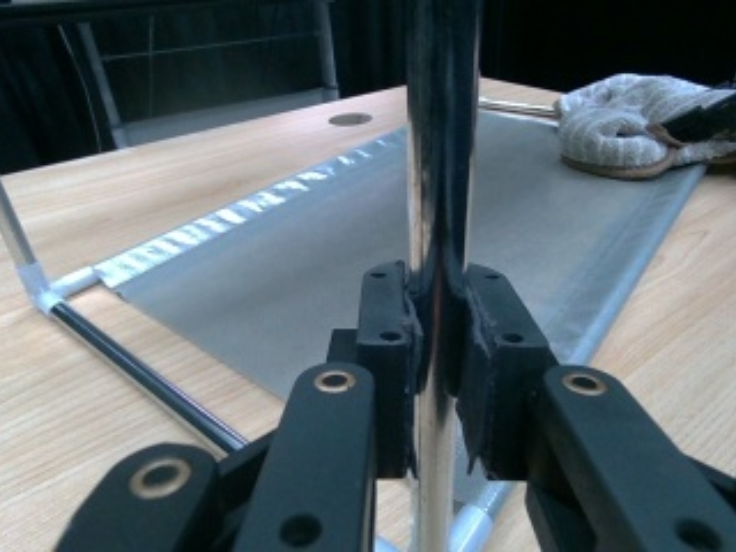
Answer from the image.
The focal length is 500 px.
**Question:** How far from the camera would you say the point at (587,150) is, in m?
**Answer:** Approximately 0.392 meters.

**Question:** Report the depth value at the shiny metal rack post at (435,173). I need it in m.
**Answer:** Estimated at 0.078 meters.

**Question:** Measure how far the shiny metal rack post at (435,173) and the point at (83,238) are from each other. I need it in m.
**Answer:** roughly 0.345 meters

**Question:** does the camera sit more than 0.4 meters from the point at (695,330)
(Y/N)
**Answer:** N.

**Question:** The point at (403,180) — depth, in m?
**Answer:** It's 0.409 meters away.

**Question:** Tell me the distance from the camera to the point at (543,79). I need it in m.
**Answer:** Depth: 1.432 meters.

